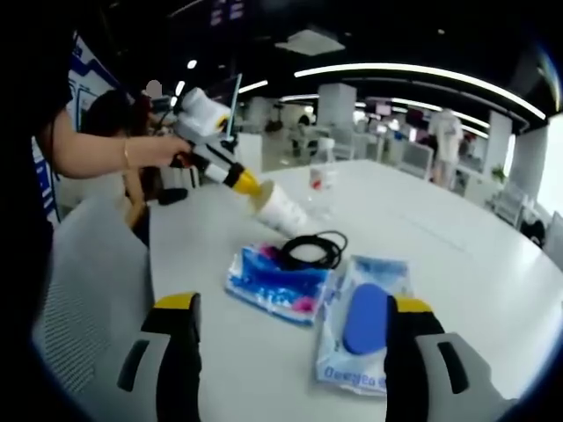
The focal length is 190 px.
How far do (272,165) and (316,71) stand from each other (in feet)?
9.82

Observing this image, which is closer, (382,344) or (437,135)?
(382,344)

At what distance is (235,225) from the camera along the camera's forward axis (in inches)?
15.33

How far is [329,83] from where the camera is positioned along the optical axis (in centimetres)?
449.9

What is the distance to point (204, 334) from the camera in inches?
6.86

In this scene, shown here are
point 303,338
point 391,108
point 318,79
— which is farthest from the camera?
point 318,79

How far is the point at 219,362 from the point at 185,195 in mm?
484

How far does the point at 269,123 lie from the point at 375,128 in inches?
119.45

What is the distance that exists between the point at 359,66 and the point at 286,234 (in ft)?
14.91

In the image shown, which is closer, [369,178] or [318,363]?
[318,363]

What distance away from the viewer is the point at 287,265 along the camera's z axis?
26.9 centimetres

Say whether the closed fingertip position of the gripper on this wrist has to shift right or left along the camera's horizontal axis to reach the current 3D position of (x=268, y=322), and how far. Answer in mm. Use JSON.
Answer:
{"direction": "left", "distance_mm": 38}

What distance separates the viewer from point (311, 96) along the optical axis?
4.75 meters

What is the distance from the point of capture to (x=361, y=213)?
462mm

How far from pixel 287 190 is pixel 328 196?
183 mm

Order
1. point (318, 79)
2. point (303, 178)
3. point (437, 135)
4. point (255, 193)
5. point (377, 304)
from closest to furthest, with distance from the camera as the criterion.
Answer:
1. point (377, 304)
2. point (255, 193)
3. point (303, 178)
4. point (437, 135)
5. point (318, 79)

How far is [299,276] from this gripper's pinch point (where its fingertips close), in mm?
111

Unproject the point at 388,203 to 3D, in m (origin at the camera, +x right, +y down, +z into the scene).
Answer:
(0.306, -0.034, 0.527)

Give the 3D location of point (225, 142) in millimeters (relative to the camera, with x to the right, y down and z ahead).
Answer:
(-225, -248, 587)

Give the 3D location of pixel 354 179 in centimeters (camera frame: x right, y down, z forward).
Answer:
(25.1, -13.7, 70.2)

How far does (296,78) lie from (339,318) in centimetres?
599.6

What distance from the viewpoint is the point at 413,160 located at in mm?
1894

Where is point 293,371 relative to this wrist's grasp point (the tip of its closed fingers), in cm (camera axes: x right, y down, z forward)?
(-0.8, 11.1, 1.8)

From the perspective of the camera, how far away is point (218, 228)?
14.82 inches

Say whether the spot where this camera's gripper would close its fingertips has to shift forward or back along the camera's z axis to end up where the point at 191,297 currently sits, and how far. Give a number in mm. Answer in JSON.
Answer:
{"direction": "back", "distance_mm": 39}

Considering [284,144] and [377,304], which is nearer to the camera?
[377,304]

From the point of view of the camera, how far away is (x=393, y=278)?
9.64 inches
